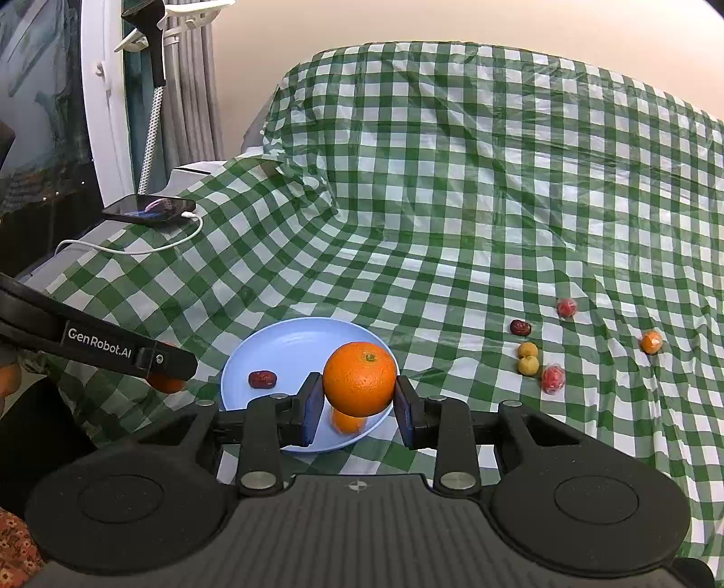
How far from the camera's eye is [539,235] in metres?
0.58

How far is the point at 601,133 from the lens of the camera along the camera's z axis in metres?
0.49

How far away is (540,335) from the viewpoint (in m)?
0.44

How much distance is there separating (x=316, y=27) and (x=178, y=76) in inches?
15.94

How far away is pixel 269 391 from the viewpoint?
370 mm

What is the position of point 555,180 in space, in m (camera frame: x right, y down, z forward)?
(0.387, -0.239, 0.558)

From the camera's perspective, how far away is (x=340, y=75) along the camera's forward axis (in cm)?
63.3

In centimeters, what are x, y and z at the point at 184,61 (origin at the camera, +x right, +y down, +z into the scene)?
(-53.4, -73.1, 73.3)

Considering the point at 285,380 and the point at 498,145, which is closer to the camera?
the point at 285,380

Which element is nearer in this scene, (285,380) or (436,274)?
(285,380)

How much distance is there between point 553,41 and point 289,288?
2.737ft

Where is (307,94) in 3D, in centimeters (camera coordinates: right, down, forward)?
(-12.0, -47.0, 65.8)

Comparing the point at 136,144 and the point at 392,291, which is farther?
the point at 136,144

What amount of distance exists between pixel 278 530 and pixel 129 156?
116.1 centimetres

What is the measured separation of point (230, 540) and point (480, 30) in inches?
36.90

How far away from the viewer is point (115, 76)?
0.67 metres

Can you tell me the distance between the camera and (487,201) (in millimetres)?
615

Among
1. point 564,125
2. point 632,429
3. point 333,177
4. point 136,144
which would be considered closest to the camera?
point 632,429

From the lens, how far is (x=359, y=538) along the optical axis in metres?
0.04

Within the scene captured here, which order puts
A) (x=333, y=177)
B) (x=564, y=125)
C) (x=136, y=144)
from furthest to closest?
(x=136, y=144), (x=333, y=177), (x=564, y=125)

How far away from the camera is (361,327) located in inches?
18.29

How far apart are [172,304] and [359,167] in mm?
467

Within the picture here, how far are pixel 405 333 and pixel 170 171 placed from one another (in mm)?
856
